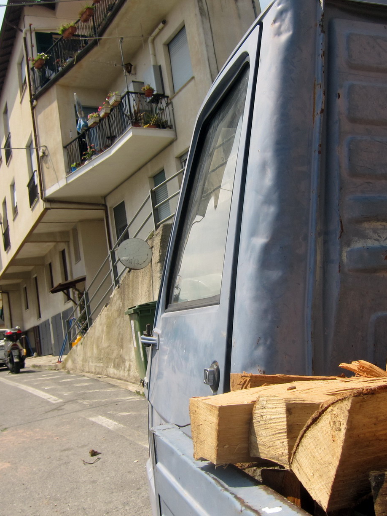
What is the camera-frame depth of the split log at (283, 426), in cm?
95.8
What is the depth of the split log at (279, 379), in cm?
121.3
